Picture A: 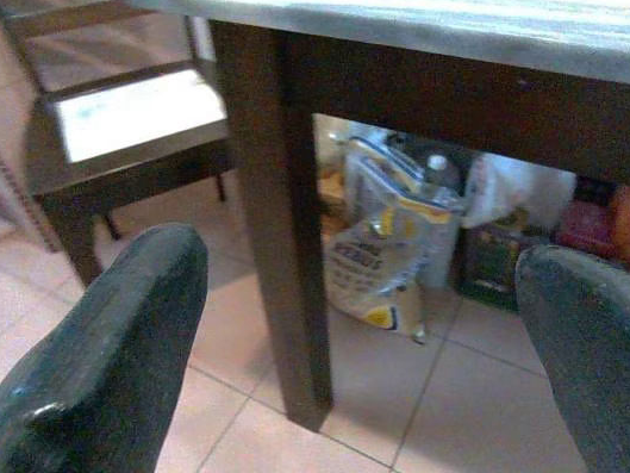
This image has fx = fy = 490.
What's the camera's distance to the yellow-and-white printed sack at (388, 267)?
904 millimeters

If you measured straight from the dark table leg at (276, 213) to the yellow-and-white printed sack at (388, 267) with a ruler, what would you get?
442 millimeters

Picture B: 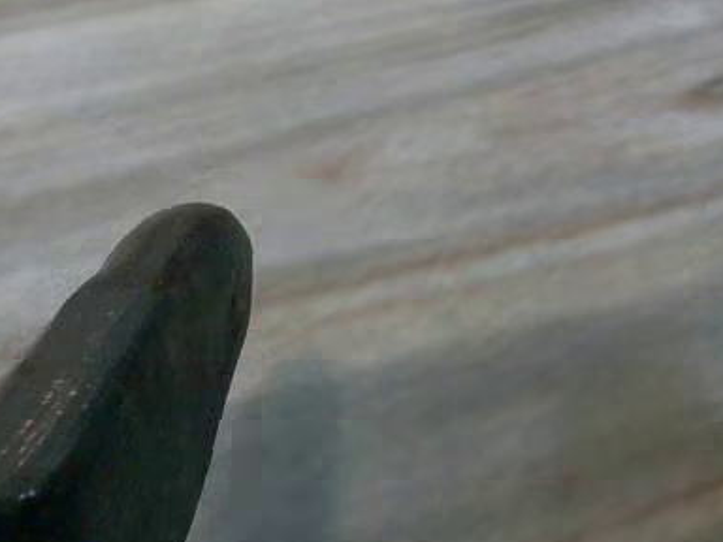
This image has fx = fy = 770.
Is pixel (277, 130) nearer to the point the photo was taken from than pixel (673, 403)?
no

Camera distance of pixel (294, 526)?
102 millimeters

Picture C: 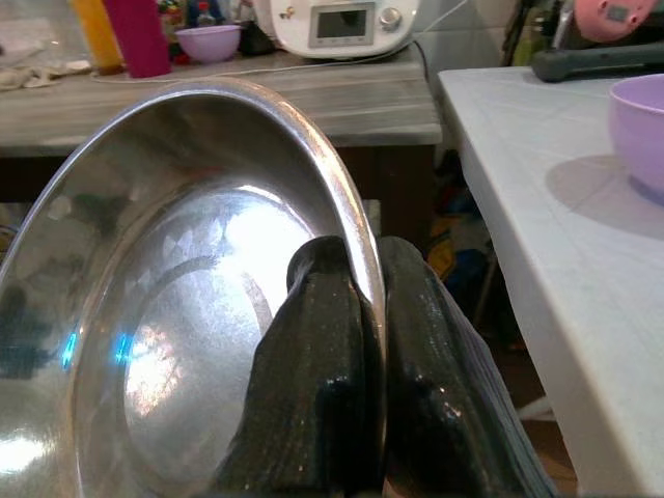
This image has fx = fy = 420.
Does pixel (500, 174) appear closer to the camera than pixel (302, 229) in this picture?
no

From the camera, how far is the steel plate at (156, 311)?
161 millimeters

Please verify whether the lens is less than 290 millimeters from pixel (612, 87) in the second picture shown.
yes

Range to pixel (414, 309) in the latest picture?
68 millimeters

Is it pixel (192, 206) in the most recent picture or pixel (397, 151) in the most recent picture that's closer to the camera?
pixel (192, 206) in the most recent picture

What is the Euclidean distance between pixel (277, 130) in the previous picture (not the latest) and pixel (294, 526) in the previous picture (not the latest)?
98 millimeters

